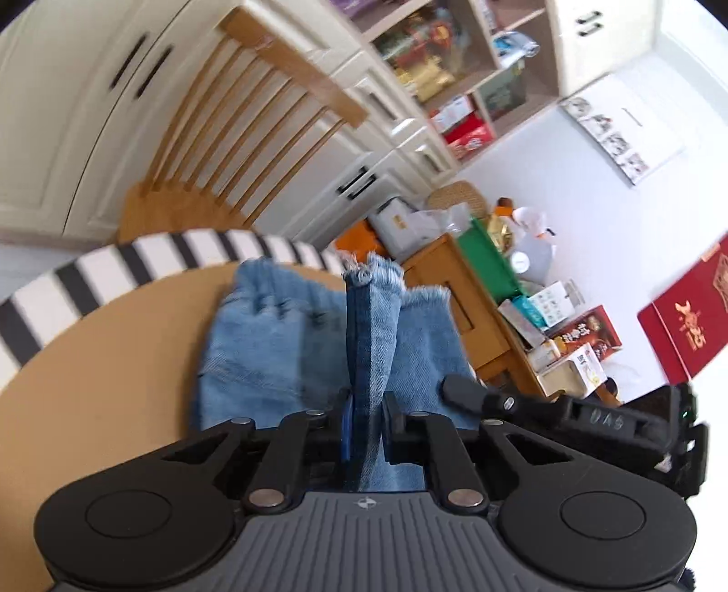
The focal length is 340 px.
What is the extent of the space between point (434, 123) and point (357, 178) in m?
0.346

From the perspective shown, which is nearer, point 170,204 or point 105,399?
point 105,399

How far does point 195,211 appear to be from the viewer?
0.681 meters

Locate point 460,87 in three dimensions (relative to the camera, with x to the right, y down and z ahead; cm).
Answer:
(32.7, -80.7, 94.9)

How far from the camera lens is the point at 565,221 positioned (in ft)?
3.825

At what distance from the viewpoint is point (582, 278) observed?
44.46 inches

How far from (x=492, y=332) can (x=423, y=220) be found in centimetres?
49.9

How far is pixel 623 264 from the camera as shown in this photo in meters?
1.045

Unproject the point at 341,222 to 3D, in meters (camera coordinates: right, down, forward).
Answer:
(-0.099, -0.369, 1.258)

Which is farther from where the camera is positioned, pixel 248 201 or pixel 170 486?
pixel 248 201

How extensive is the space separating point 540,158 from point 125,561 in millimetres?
1602

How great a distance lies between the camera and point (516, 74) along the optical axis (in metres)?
0.996

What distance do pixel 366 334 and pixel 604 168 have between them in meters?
1.518

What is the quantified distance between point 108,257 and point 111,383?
0.280ft

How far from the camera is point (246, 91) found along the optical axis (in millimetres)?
559

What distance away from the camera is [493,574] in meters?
0.039

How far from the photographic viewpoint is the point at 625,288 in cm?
103.8

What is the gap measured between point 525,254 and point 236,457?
3.266 ft

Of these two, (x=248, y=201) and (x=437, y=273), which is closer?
(x=248, y=201)

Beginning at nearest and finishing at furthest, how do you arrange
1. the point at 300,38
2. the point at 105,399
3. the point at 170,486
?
1. the point at 170,486
2. the point at 105,399
3. the point at 300,38

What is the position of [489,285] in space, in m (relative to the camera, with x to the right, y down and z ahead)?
(0.362, -0.098, 0.952)

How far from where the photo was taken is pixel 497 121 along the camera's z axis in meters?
1.249

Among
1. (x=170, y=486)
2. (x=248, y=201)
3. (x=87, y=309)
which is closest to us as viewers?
(x=170, y=486)
